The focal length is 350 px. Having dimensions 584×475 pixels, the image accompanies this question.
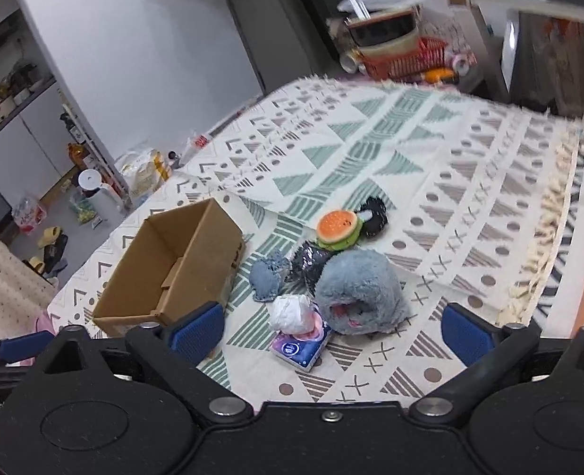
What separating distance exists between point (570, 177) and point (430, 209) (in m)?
0.220

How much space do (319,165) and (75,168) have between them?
2.393m

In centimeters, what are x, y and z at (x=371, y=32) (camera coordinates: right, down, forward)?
(16.4, -44.4, 65.8)

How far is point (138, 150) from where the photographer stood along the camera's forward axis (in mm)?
1435

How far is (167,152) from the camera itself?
1.630m

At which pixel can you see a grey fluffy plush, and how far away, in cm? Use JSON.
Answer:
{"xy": [362, 291], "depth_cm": 32.0}

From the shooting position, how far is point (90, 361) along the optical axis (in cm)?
6.8

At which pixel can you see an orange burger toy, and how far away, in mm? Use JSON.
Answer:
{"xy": [338, 228], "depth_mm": 419}

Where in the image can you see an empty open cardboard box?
[175,263]

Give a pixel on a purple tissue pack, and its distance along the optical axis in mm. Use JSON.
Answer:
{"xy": [300, 348], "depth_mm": 360}

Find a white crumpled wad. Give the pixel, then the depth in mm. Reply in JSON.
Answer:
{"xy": [292, 312], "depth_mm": 361}

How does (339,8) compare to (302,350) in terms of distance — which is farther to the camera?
(339,8)

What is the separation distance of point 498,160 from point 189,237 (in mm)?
490

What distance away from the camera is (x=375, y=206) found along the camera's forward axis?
457 mm

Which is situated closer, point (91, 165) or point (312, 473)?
point (312, 473)

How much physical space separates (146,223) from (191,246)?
6.81 inches

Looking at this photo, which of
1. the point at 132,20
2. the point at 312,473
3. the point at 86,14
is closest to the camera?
the point at 312,473

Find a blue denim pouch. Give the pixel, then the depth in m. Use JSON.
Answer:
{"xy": [267, 279], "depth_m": 0.437}

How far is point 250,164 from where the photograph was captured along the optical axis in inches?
27.31

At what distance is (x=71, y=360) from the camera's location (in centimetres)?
7.7

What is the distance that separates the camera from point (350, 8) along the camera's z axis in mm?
760

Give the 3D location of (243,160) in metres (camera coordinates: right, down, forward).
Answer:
(-0.101, -0.157, 0.714)

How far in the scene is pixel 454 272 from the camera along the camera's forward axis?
1.221 ft
